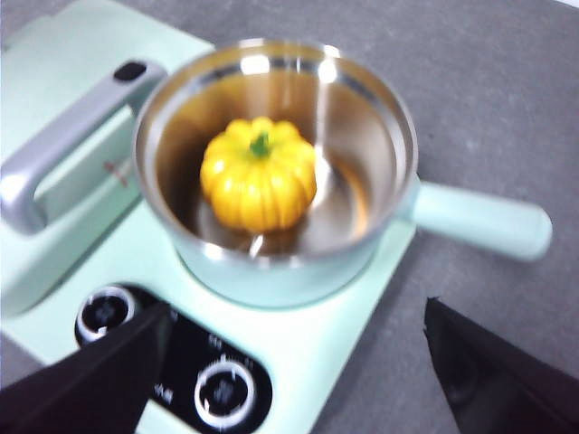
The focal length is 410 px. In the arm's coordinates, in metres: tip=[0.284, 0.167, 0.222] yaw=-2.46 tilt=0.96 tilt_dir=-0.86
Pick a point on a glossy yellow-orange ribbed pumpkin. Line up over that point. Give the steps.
Glossy yellow-orange ribbed pumpkin: at (259, 174)
Where the gripper would land: (304, 399)
Gap right in the picture: about -0.027 m
Gap up in the picture: about 0.120 m
Picture right, in the arm's axes = (cos(yaw), sin(yaw)) = (cos(-2.46), sin(-2.46)) = (-0.777, -0.630)
Picture up, in the arm's axes = (-sin(yaw), cos(yaw)) = (0.630, -0.777)
Move = gap right * picture right + gap up * picture up = -0.027 * (-0.777, -0.630) + 0.120 * (0.630, -0.777) = (0.097, -0.076) m
Goal = tip + move = (0.284, 0.167) + (0.097, -0.076) = (0.381, 0.091) m
Length of the move = sqrt(0.097^2 + (-0.076)^2) = 0.123 m
Lined up before the move (within 0.02 m)? 0.123 >= 0.02, so no
